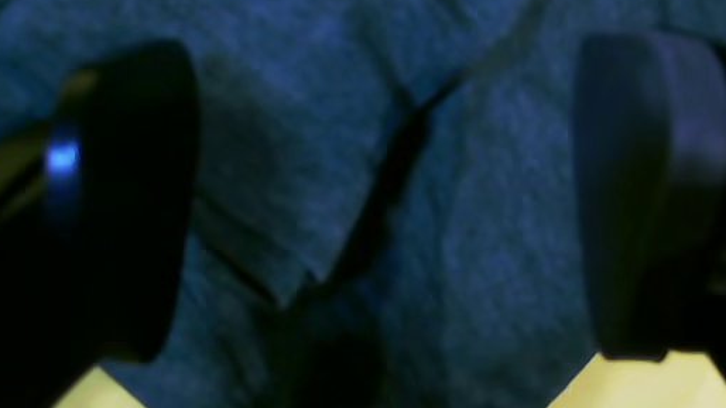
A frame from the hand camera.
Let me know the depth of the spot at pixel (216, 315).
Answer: That's 13.8 cm.
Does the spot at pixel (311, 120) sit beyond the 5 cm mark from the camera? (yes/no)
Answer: Yes
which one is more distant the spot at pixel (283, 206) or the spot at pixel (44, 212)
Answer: The spot at pixel (283, 206) is further.
